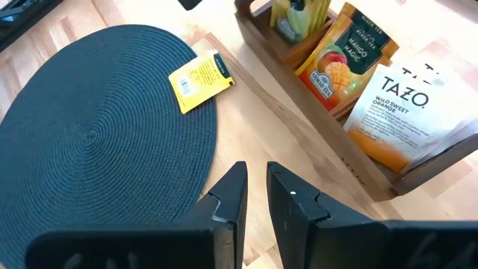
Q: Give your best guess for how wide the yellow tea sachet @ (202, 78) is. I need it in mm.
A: 75 mm wide.
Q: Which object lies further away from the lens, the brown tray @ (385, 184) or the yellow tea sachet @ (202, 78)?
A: The yellow tea sachet is further away.
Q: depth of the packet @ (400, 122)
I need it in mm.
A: The depth is 194 mm.
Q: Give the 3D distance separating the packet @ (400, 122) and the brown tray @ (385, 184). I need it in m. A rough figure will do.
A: It's about 0.05 m.
